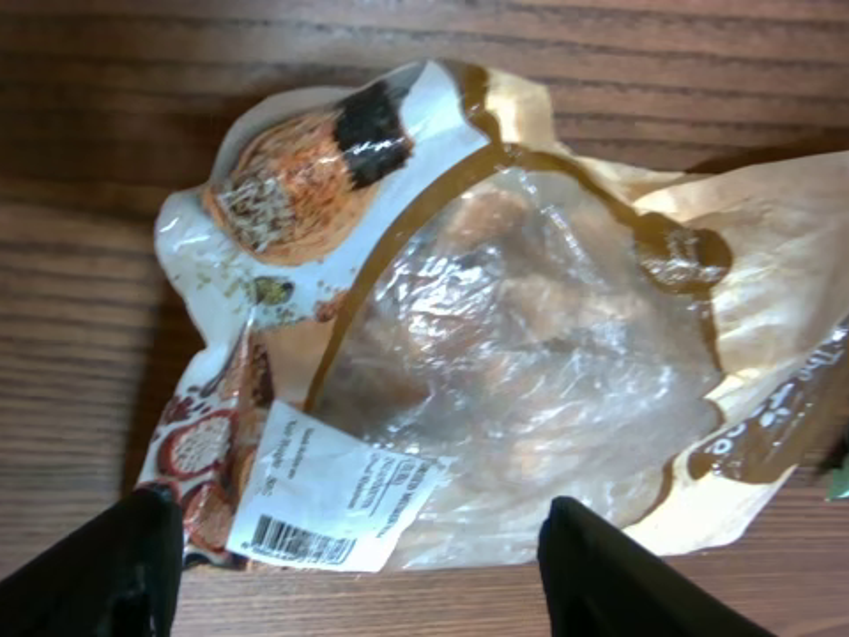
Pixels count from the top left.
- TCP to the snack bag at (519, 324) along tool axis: 2.1 inches
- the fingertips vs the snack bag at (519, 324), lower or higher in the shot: lower
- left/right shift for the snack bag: right 1.6 inches
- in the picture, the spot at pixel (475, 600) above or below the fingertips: below
